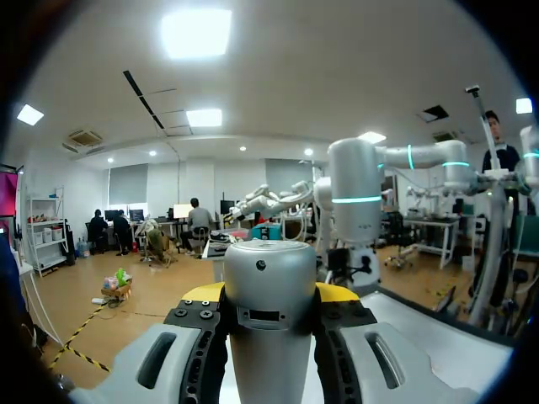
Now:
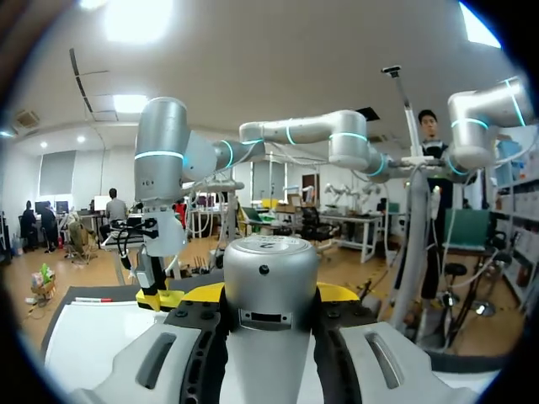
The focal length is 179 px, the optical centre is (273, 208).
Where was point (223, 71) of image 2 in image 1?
[299, 81]
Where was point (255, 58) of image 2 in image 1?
[329, 66]
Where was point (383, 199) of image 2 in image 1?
[459, 200]
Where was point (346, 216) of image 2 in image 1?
[427, 220]
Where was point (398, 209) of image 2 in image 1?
[473, 211]
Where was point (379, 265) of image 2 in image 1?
[455, 271]
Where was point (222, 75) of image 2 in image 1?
[299, 85]
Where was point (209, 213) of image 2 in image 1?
[291, 218]
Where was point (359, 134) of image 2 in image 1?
[464, 162]
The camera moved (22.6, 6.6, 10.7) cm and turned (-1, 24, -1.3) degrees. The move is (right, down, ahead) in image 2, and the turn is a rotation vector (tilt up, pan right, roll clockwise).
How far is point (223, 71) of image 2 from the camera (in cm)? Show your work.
Match in image 1: (299, 81)
Lens distortion: too large to triangulate
Depth ≈ 170.9 cm
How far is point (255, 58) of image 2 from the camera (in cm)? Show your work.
Match in image 1: (329, 66)
Lens distortion: too large to triangulate
Depth ≈ 151.7 cm
